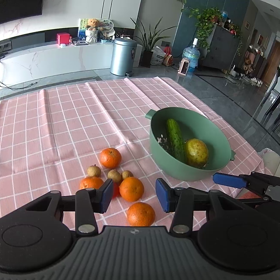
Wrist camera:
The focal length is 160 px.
[request] Determine whether pixel 0,164 is positioned farther from the camera than the pink cloth at 47,129. Write 1 for yes and 0 for no.
[reply] 0
[request] Of pixel 149,62 and the cucumber at 174,138, which lies nearer to the camera?
[reply] the cucumber at 174,138
[request] How far does the yellow-green round fruit at 196,152 sit from pixel 98,116 in cm?
[reply] 28.1 cm
[request] Is the gap between the camera and the yellow-green round fruit at 196,152 smaller than 68 cm? Write 1 for yes and 0 for no.
[reply] 1
[request] Are the camera and pixel 14,78 separated by more than 60 cm? Write 1 for yes and 0 for no.
[reply] 1
[request] pixel 233,82 vs pixel 98,116, which is further away
[reply] pixel 233,82
[request] Please tell me the depth of pixel 10,68 as seen from the camera. Report lengths in cm.
[reply] 107.0 cm
